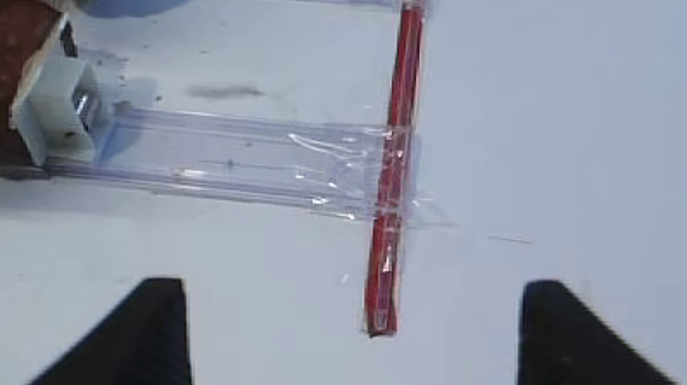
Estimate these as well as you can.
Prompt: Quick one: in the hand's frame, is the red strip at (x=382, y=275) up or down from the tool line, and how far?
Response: 9.5 centimetres down

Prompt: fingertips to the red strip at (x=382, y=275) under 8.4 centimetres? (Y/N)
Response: N

